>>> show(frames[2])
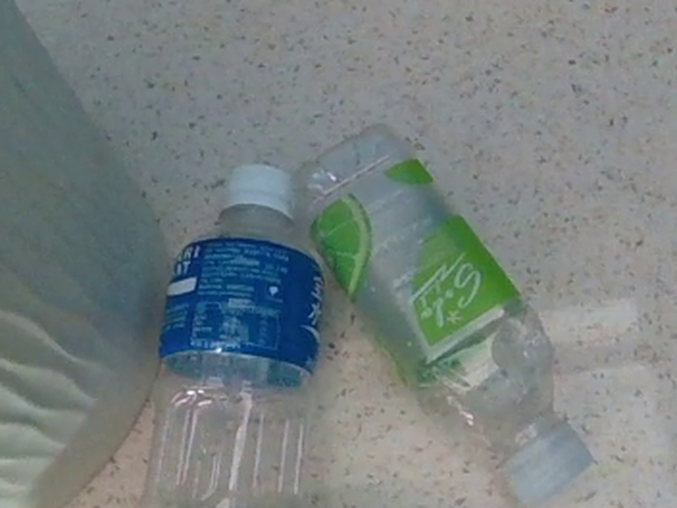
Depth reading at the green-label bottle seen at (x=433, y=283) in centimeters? The green-label bottle seen at (x=433, y=283) sits about 28.3 cm away.
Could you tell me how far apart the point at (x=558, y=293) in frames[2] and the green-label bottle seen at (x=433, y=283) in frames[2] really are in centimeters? Just about 8.2 cm.
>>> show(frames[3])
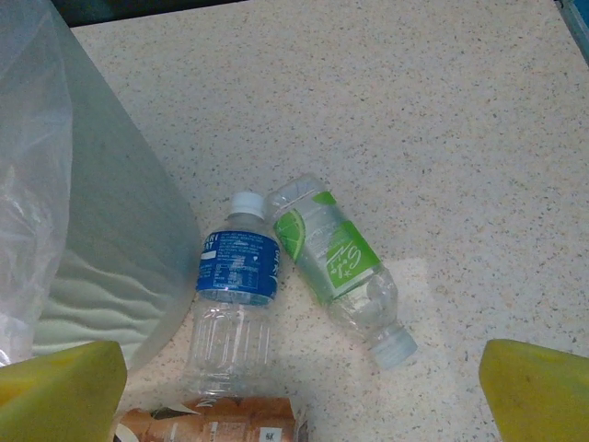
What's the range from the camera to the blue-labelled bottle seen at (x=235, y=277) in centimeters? I'd say 26.5 cm.
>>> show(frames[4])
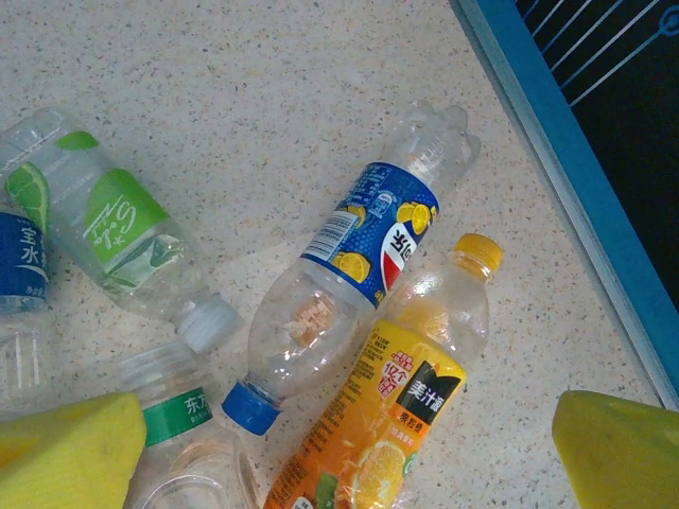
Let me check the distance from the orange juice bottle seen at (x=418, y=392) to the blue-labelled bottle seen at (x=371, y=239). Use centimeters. Roughly 8.7 cm.
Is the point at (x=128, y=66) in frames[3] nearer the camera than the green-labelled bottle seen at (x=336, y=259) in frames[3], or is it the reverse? Going with the green-labelled bottle seen at (x=336, y=259) in frames[3].
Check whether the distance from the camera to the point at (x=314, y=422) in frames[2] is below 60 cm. yes
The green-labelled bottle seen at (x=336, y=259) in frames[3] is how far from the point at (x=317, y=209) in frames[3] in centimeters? Close to 4.3 cm.
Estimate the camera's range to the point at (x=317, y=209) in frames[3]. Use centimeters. It's about 28.3 cm away.
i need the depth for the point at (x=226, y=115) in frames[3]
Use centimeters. 39.7 cm or so.
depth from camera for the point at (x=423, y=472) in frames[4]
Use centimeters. It's roughly 27.0 cm from the lens.
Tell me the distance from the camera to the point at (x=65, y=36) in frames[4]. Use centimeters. That's 29.8 cm.
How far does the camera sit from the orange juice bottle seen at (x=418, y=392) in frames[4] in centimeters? That's 22.1 cm.
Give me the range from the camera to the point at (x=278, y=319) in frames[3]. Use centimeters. 31.2 cm, roughly.
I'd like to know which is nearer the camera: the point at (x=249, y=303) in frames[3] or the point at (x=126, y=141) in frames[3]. The point at (x=126, y=141) in frames[3] is closer.
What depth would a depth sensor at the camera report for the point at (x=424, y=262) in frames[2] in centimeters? 28.6 cm.
